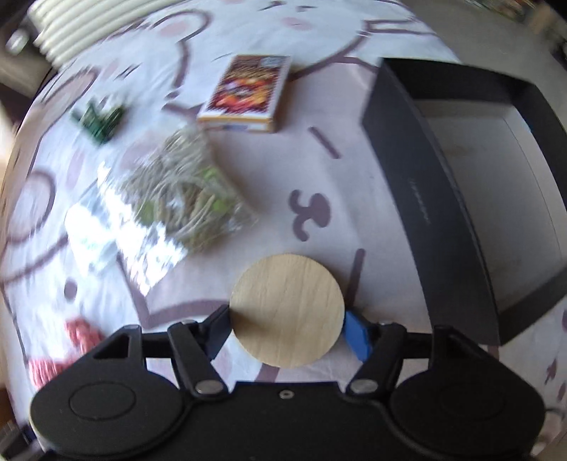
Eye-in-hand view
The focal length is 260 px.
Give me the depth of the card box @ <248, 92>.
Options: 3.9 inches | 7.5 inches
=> 7.5 inches
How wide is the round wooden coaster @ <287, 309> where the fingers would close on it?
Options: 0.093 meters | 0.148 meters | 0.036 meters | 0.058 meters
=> 0.058 meters
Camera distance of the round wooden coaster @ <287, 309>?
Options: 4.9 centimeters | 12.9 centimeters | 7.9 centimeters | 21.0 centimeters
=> 12.9 centimeters
